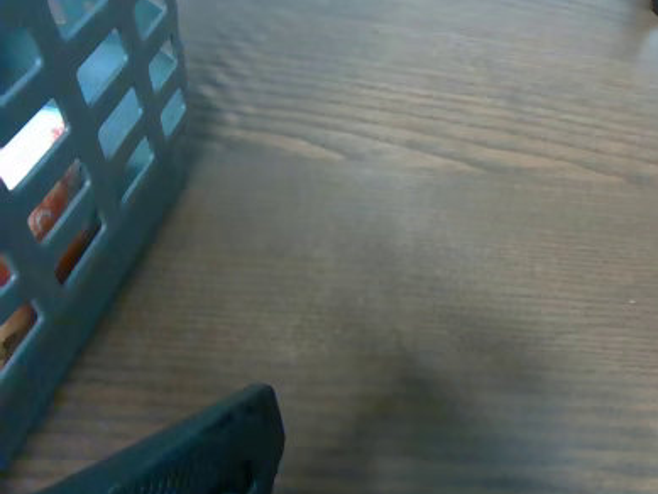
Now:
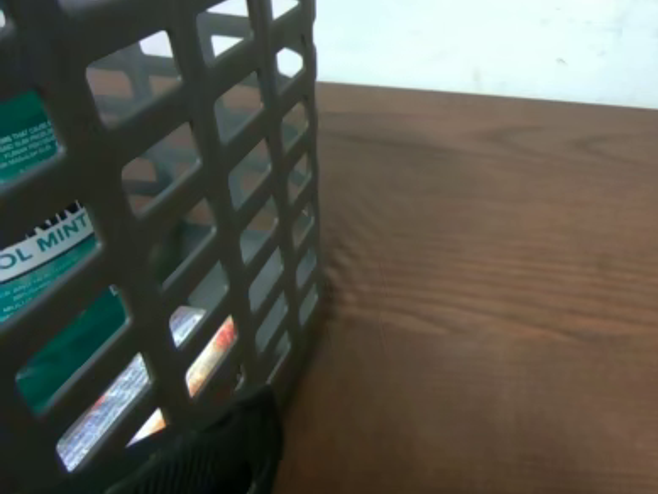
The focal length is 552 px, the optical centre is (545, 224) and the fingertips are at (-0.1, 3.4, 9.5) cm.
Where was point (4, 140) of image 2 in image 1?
out of view
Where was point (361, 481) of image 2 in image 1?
[249, 299]
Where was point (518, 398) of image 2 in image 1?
[418, 223]
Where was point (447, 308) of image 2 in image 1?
[343, 134]
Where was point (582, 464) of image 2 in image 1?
[480, 285]
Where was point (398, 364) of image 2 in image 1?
[288, 188]
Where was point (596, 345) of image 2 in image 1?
[501, 176]
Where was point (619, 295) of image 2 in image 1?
[529, 128]
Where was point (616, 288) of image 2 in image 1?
[526, 122]
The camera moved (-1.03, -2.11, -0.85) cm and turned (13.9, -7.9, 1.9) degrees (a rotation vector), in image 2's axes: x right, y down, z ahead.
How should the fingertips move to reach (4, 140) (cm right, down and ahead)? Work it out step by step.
Same point in image 1: out of view, so can't triangulate
Depth by eye ≈ 14.5 cm
Right of the camera ≈ -14.4 cm
Down from the camera ≈ -2.2 cm
Offset = (right, down, depth) - fingertips = (-14.4, -2.2, 14.5) - (-0.1, 3.4, 9.5) = (-14.3, -5.6, 5.0) cm
Is that point where the fingertips would close? no
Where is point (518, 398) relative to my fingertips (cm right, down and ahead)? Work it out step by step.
Same point in image 1: (418, 223)
Lens distortion: small
Without the rotation = (418, 223) rotated by (-13.9, 7.9, -1.9) degrees = (496, 361)
Parallax in y = 361 - 398 = -37 px
Pixels from centre = 361 - 224 = 137 px
Depth = (focal length × move down - pixels from centre × move ahead) / parallax = (552 × (-2.11) - 137 × (-0.85)) / (-37) = (-1164.72 - (-116.45)) / (-37) = -1048.27 / (-37) = 28.3 cm
Right of the camera = (x - centre x) × depth / focal length = (518 - 545) × 28.3 / 552 = -1.4 cm
Down from the camera = (y - centre y) × depth / focal length = (398 - 224) × 28.3 / 552 = 8.9 cm
Offset = (right, down, depth) - fingertips = (-1.4, 8.9, 28.3) - (-0.1, 3.4, 9.5) = (-1.3, 5.5, 18.8) cm
Is that point where the fingertips would close? no
